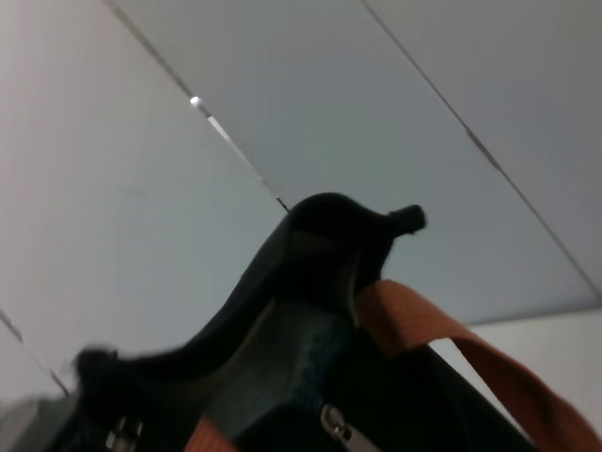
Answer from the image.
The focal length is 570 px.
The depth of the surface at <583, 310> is 0.581 meters.
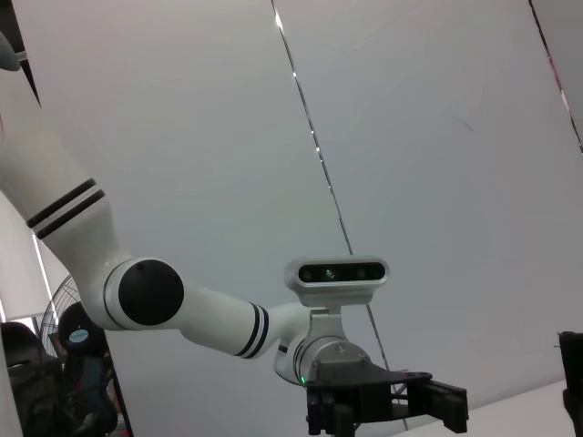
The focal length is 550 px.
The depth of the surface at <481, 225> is 0.852 meters.
